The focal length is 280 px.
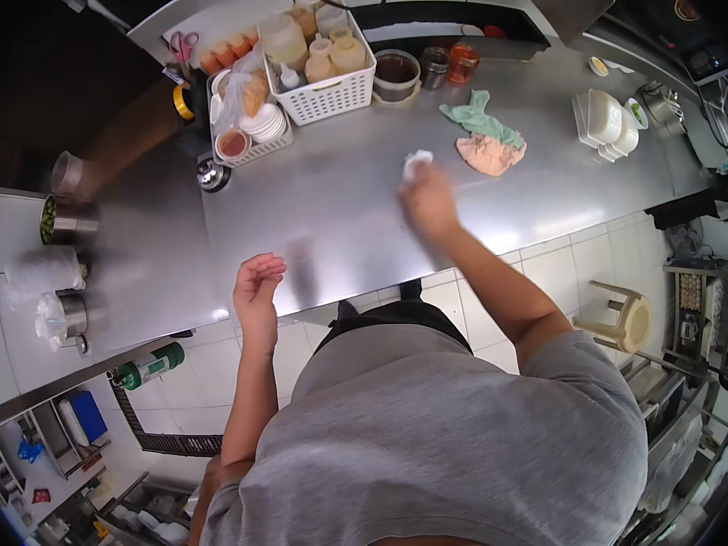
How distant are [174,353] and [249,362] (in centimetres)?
122.6

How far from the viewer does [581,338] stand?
0.752 ft

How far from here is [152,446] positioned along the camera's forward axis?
1.489 meters

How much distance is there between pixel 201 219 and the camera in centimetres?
52.5

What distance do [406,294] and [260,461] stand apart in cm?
120.6

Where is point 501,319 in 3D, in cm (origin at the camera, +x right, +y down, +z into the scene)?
(20.1, 6.6, 37.0)

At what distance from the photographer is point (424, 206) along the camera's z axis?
1.428 ft

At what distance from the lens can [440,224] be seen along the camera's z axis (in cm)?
42.5

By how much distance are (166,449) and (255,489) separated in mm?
2395

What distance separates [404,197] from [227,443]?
1.626 ft

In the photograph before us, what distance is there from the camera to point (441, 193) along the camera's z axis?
427 millimetres

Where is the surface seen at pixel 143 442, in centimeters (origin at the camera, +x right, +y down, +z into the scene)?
(-188.9, 144.0, 147.9)

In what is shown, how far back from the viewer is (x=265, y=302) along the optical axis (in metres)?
0.344

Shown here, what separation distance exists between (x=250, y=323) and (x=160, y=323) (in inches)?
17.27

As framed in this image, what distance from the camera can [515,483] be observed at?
0.119 m

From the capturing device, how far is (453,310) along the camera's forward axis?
1.361 metres

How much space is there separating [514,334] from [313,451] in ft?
1.041

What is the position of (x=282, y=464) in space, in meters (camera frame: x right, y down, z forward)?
(-0.064, 0.150, 0.175)
